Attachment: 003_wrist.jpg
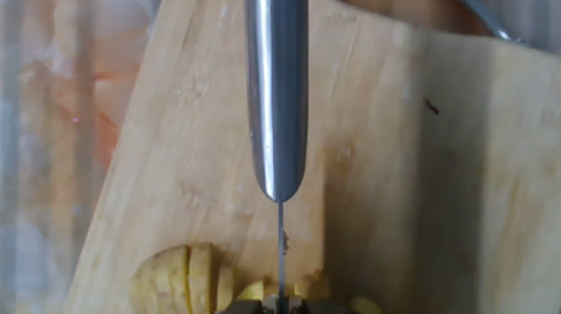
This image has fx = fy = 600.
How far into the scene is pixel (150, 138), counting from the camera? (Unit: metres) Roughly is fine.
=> 0.31 m
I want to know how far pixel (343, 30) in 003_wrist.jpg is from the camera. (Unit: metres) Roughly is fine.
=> 0.30 m
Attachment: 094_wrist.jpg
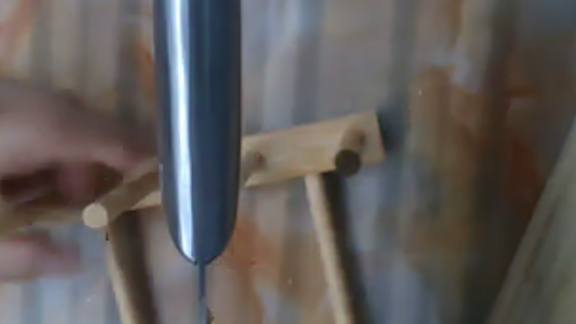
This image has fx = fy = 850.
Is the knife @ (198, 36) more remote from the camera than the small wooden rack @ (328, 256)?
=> No
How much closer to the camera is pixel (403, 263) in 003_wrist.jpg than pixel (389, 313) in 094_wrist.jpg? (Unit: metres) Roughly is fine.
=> 0.08 m
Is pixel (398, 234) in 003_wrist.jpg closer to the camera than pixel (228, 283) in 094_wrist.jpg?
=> Yes
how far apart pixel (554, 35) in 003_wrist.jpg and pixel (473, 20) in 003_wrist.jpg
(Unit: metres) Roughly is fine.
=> 0.04 m
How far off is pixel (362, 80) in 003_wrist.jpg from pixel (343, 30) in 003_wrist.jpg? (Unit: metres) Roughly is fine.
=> 0.03 m
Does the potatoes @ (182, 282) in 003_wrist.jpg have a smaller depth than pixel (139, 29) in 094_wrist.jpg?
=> Yes
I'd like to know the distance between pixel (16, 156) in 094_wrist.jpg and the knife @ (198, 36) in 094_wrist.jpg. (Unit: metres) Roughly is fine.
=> 0.17 m
